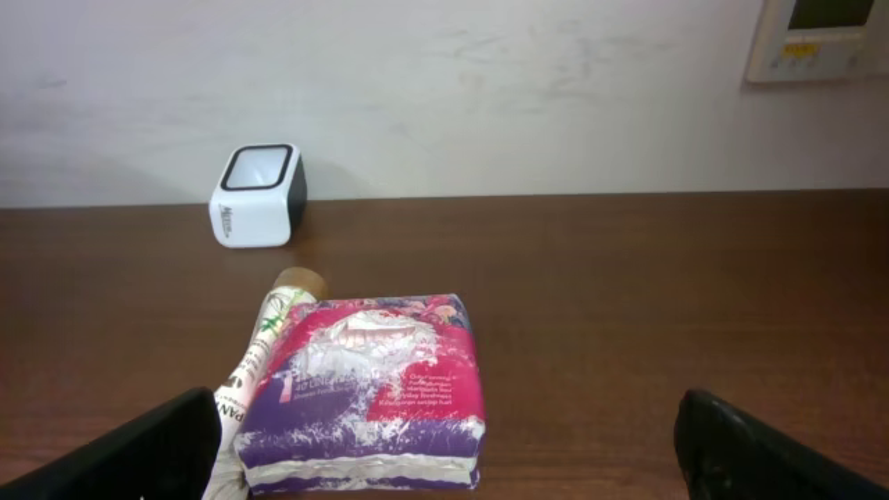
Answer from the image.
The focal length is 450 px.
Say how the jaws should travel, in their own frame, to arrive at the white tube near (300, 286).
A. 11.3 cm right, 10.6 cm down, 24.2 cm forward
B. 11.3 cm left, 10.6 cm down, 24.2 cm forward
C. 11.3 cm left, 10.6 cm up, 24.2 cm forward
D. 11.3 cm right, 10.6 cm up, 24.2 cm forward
B
